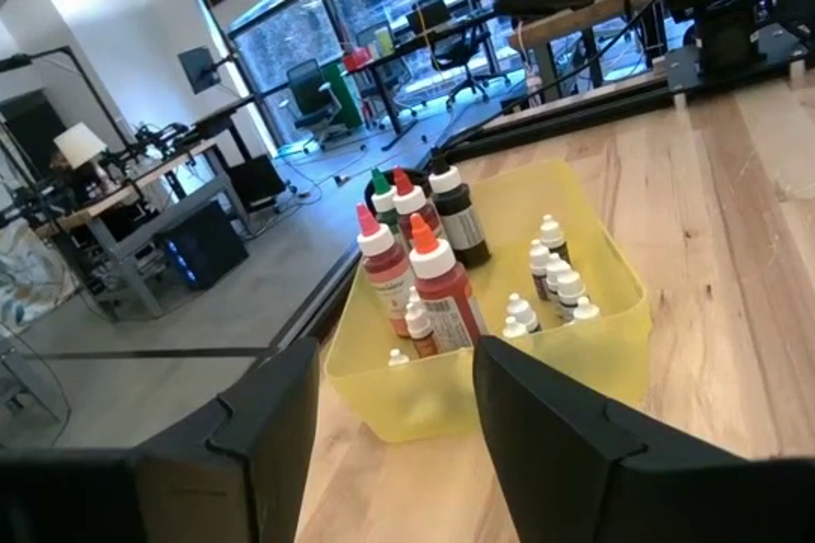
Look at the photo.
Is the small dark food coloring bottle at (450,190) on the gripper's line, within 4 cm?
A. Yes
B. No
B

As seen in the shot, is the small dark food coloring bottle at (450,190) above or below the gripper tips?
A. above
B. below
A

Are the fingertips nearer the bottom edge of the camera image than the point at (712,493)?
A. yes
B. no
B

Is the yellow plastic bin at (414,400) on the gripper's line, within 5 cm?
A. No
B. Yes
A

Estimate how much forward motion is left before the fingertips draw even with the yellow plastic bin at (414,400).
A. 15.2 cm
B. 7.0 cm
A

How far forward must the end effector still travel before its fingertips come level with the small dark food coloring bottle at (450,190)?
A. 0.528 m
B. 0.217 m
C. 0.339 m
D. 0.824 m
C

